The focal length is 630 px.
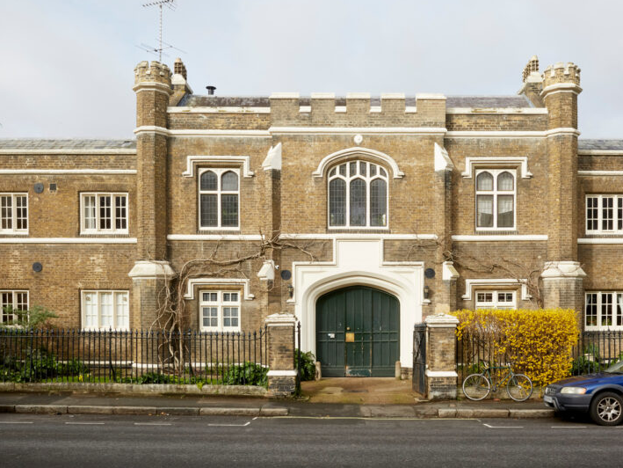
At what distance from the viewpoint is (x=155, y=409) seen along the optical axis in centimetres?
1424

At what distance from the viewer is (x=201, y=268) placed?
19794 mm

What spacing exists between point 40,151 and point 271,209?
8020 millimetres

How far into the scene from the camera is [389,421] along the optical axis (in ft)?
42.6

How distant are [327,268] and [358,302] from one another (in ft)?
4.94

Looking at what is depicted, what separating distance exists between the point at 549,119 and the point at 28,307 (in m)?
17.8

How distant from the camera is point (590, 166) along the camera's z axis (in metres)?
19.7

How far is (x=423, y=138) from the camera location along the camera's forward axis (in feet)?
62.7

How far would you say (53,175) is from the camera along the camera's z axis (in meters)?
20.9

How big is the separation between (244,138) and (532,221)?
939cm

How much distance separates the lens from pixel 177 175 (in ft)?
65.6

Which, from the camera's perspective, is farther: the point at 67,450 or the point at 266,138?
the point at 266,138

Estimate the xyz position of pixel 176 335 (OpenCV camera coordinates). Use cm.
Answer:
(-414, 312, 1949)

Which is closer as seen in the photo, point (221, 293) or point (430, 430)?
point (430, 430)

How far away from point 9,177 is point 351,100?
11418mm

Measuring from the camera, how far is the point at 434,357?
15083 mm

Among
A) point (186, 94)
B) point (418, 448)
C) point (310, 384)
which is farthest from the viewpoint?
point (186, 94)

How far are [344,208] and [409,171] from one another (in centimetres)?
230

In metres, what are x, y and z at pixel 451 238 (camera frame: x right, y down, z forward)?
(4.30, 0.15, 19.02)

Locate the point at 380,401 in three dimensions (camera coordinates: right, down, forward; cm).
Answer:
(168, 411, 1524)

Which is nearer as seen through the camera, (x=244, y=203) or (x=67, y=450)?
(x=67, y=450)

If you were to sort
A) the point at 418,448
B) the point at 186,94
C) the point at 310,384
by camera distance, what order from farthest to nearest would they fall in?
the point at 186,94 > the point at 310,384 > the point at 418,448

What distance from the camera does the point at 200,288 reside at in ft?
65.4
